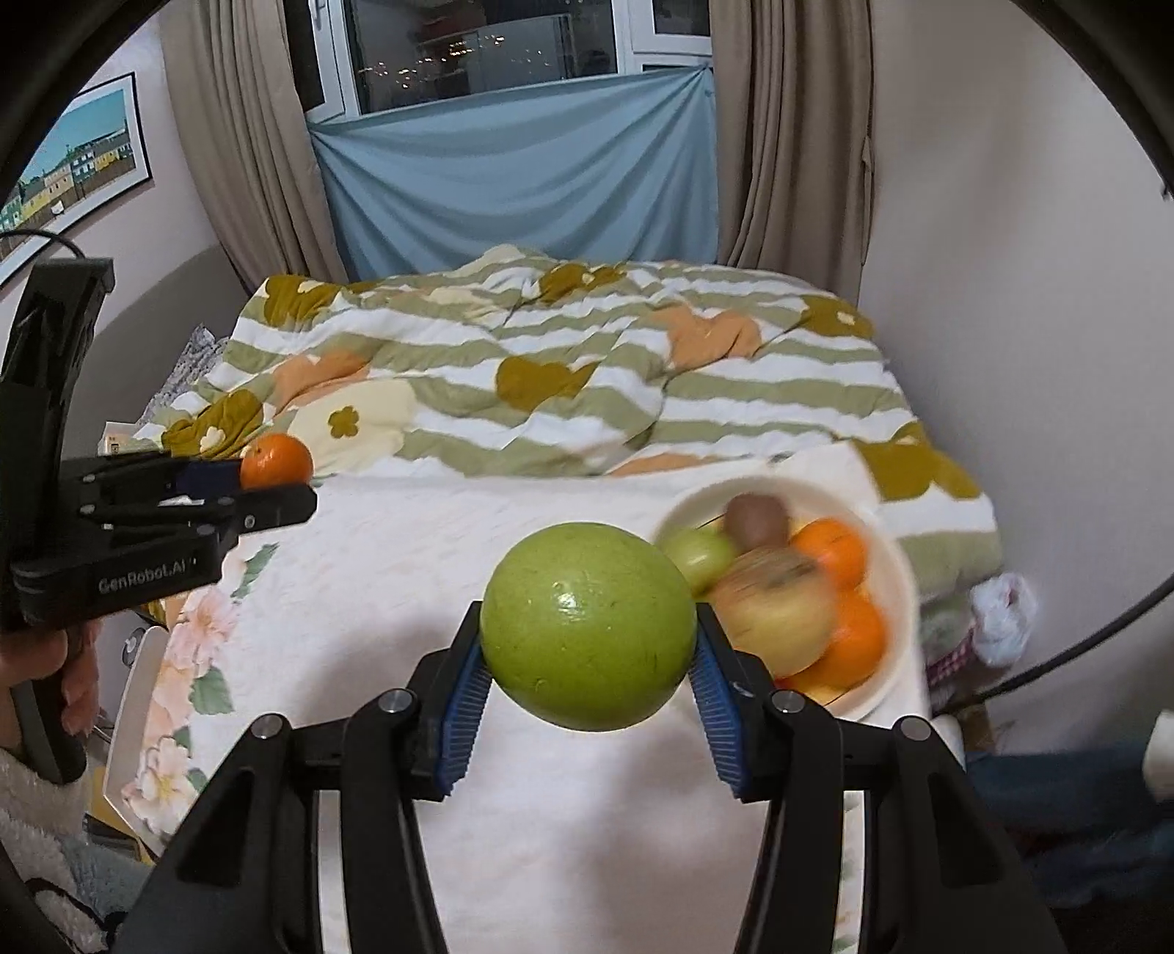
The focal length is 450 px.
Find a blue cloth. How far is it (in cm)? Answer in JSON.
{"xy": [513, 191], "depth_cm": 119.0}
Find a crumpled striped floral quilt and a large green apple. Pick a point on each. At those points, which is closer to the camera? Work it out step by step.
Crumpled striped floral quilt: pixel (587, 381), depth ≈ 72.0 cm
Large green apple: pixel (587, 623), depth ≈ 9.1 cm
Compare the depths: 9.1 < 72.0
Closer to the camera: large green apple
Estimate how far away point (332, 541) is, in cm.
36.4
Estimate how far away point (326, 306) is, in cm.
87.8
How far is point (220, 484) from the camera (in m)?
0.163
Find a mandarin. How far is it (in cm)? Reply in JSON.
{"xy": [276, 462], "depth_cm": 16.3}
